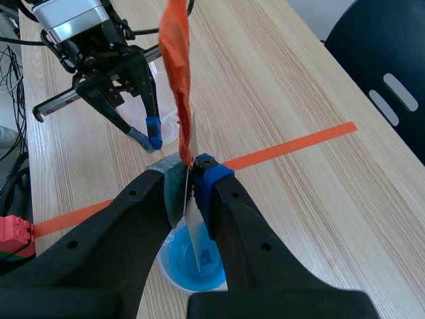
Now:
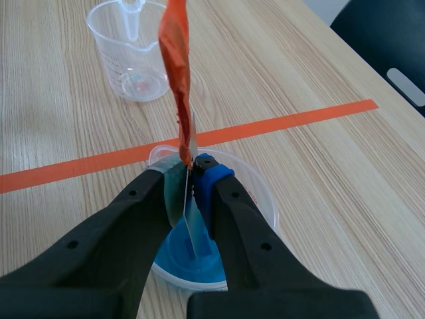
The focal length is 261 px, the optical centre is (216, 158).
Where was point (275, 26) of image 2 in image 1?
[271, 51]
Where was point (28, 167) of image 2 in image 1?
[90, 204]
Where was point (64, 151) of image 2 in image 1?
[111, 190]
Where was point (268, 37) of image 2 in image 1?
[264, 65]
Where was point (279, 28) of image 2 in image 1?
[275, 53]
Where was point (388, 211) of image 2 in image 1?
[349, 224]
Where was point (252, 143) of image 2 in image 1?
[244, 173]
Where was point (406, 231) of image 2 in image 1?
[360, 240]
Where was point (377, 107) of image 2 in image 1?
[356, 129]
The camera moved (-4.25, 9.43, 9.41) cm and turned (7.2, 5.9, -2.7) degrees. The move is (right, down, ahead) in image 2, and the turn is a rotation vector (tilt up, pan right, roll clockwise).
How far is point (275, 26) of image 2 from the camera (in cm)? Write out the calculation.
Same point in image 1: (271, 51)
Lens distortion: small
With the camera's turn undone = (271, 51) rotated by (-7.2, -5.9, 2.7) degrees = (246, 91)
Parallax in y = 91 − 26 = 65 px
Pixels from centre = 91 − 158 = -67 px
Depth = (focal length × move down − pixels from centre × move ahead) ÷ parallax = (261 × 9.43 − (-67) × 9.41) ÷ 65 = (2461.23 − (-630.47)) ÷ 65 = 3091.7 ÷ 65 = 47.6 cm
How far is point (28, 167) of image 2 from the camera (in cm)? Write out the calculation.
Same point in image 1: (90, 204)
Lens distortion: small
With the camera's turn undone = (90, 204) rotated by (-7.2, -5.9, 2.7) degrees = (47, 235)
Parallax in y = 235 − 167 = 68 px
Pixels from centre = 235 − 158 = 77 px
Depth = (focal length × move down − pixels from centre × move ahead) ÷ parallax = (261 × 9.43 − 77 × 9.41) ÷ 68 = (2461.23 − 724.57) ÷ 68 = 1736.66 ÷ 68 = 25.5 cm
